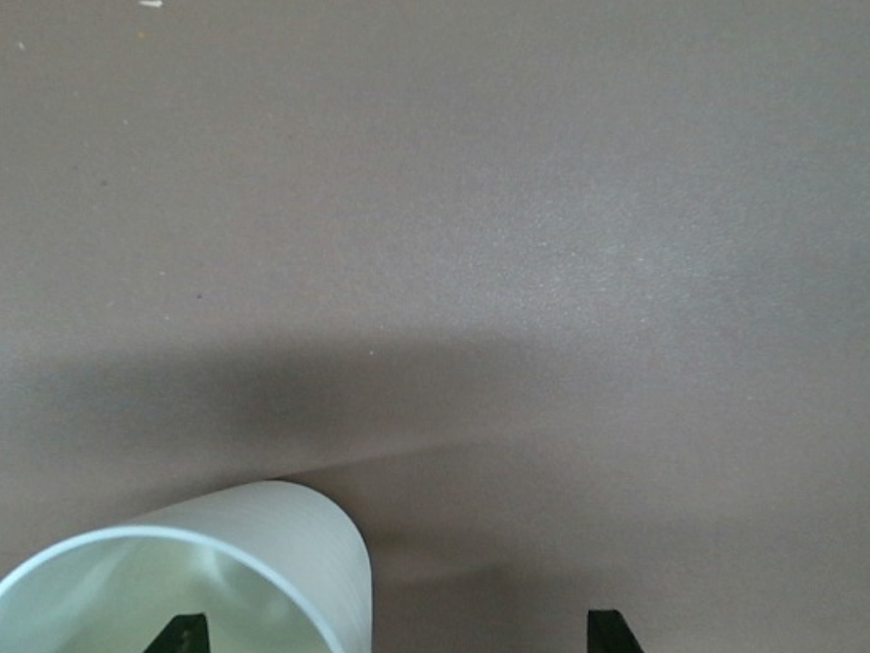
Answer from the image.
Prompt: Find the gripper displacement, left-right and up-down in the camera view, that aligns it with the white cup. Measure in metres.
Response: left: 0.020m and up: 0.036m

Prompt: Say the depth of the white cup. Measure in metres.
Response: 0.112m

